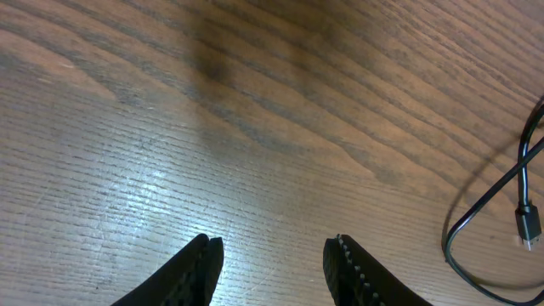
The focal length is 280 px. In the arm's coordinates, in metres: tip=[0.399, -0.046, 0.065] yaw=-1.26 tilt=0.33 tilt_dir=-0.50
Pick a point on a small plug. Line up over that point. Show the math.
Small plug: pixel (528, 219)
Spot straight below the gripper: (242, 180)
Gap right in the picture ≈ 0.232 m
Gap up in the picture ≈ -0.047 m
Picture right, in the arm's axes = (cos(yaw), sin(yaw)) = (cos(-1.26), sin(-1.26)) = (0.306, -0.952)
Picture up, in the arm's axes = (-sin(yaw), cos(yaw)) = (0.952, 0.306)
Move = gap right × picture right + gap up × picture up = 0.232 × (0.306, -0.952) + (-0.047) × (0.952, 0.306) = (0.026, -0.235) m
Target = tip + move = (0.399, -0.046) + (0.026, -0.235) = (0.425, -0.281) m
Distance to move = √(0.026² + (-0.235)²) = 0.236 m
Lined up before the move (within 0.02 m)? 0.236 ≥ 0.02, so no
